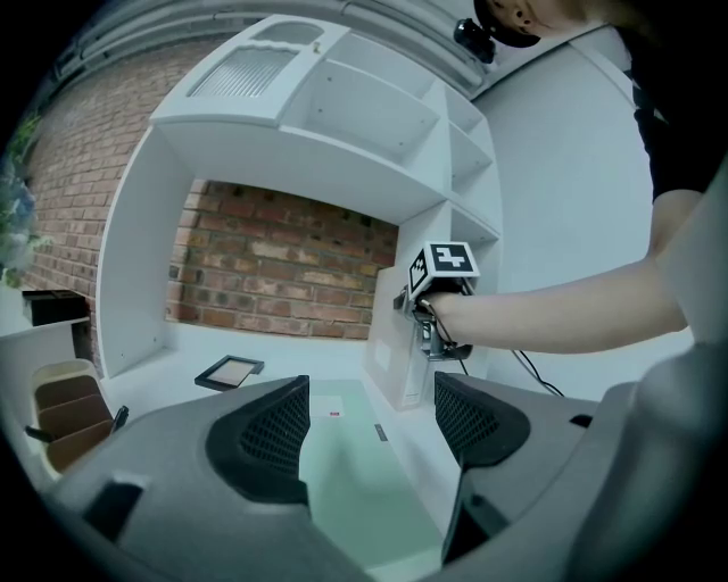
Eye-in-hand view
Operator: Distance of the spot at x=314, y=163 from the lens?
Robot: 31.3 cm
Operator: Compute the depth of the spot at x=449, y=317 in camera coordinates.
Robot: 20.1 cm
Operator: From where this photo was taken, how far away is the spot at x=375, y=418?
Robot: 23.3 cm
